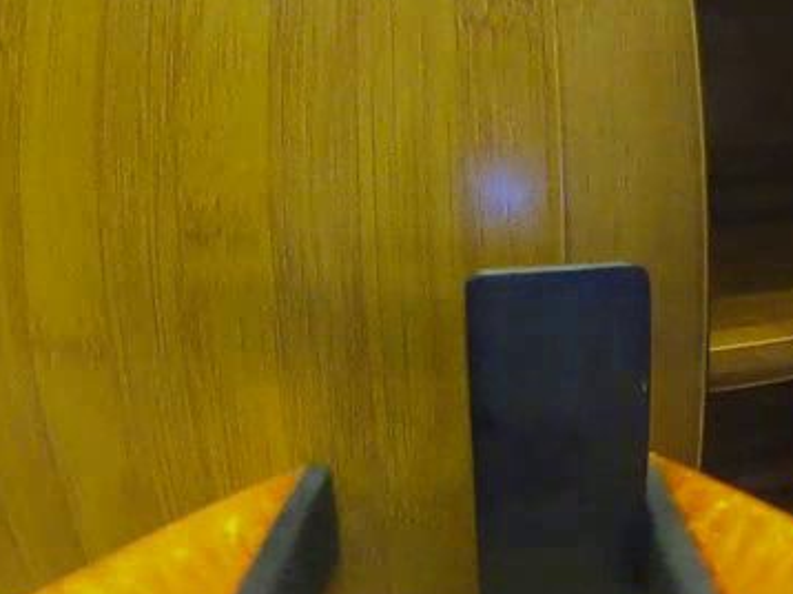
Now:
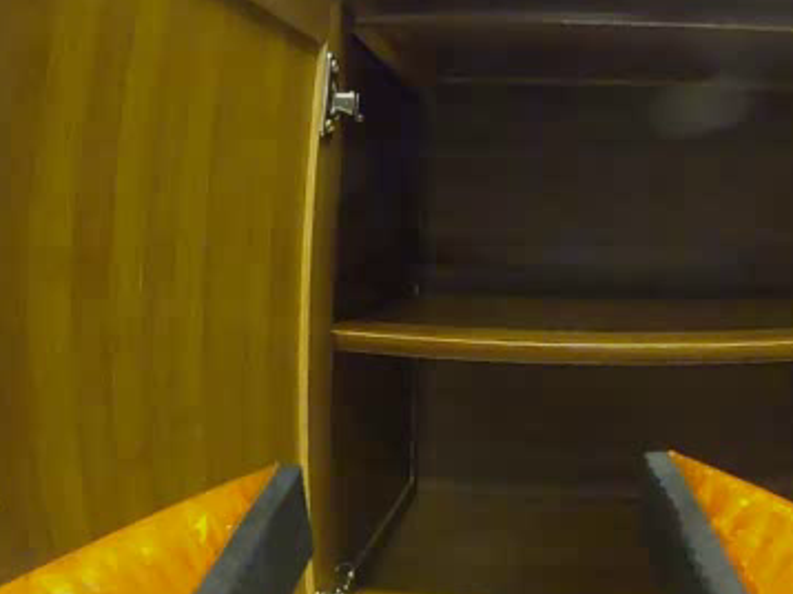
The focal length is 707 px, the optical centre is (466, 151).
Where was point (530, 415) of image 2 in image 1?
hidden
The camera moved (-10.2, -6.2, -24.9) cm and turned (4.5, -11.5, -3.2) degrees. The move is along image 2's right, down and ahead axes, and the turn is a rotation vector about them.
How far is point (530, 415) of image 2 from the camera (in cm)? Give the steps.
In image 1: hidden, so can't triangulate
Depth ≈ 73.2 cm
